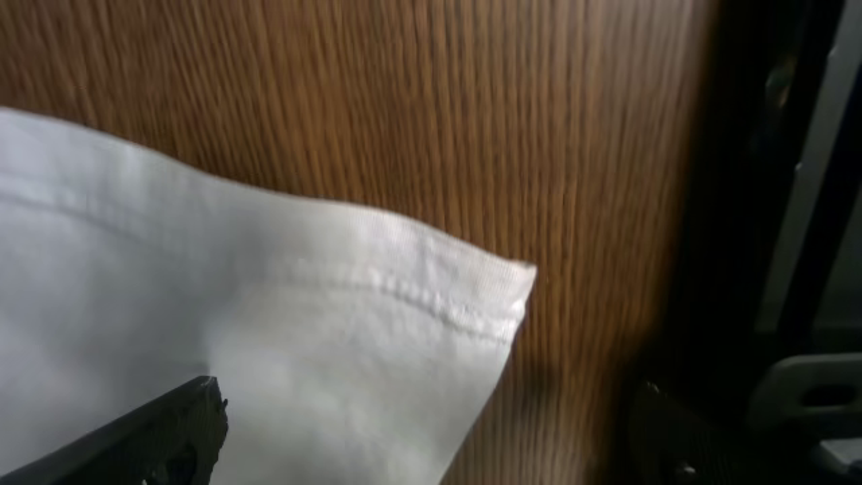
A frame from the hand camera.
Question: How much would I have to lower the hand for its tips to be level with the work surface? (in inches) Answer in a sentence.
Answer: The tool tip's height over the work surface is 0.9in.

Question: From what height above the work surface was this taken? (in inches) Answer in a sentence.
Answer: The lens's height over the work surface is 3.9in.

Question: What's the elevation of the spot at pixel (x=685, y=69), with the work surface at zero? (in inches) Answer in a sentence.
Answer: Relative to the work surface, the height of the spot at pixel (x=685, y=69) is 0.0in.

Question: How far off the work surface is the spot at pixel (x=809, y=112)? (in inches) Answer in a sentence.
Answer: Relative to the work surface, the height of the spot at pixel (x=809, y=112) is 0.6in.

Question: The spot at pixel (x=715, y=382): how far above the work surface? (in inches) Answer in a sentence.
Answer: The spot at pixel (x=715, y=382) is 0.6in above the work surface.

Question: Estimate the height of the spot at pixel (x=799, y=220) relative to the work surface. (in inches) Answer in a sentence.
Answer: The spot at pixel (x=799, y=220) is 0.7in above the work surface.

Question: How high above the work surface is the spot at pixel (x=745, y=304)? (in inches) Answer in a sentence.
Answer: Relative to the work surface, the height of the spot at pixel (x=745, y=304) is 0.6in.

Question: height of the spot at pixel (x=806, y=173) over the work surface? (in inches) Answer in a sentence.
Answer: Measured up from the work surface, the spot at pixel (x=806, y=173) is at 0.7in.

